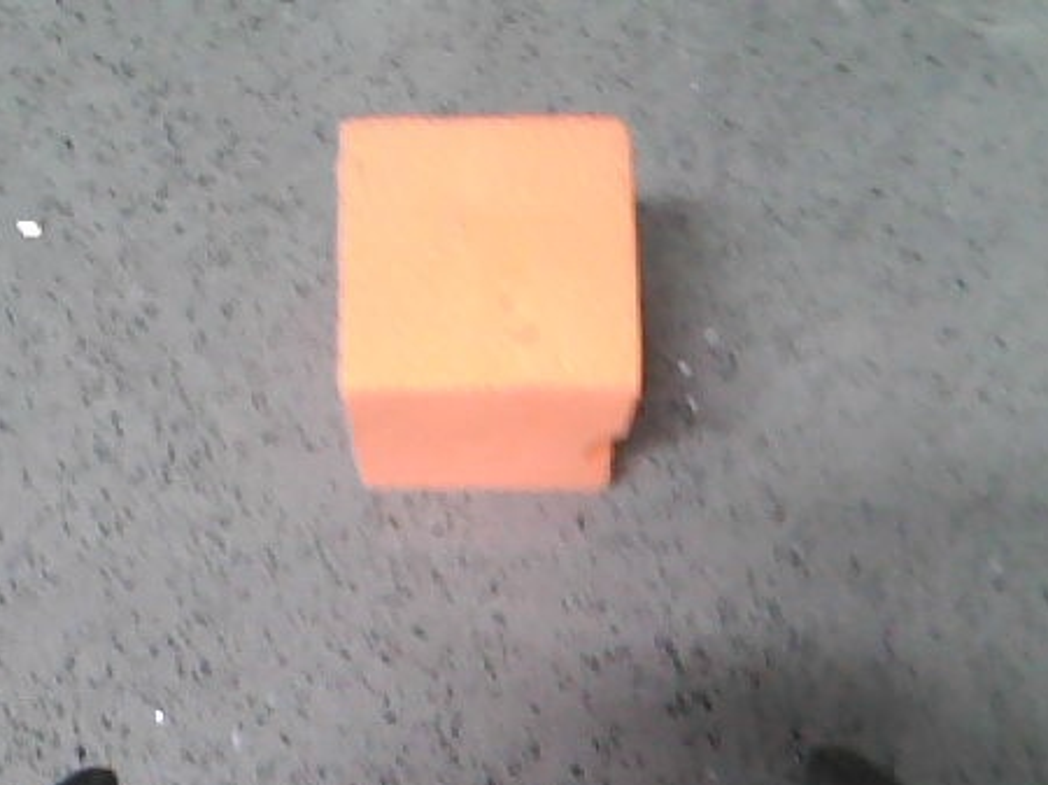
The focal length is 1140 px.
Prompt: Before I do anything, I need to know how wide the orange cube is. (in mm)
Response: 56 millimetres.

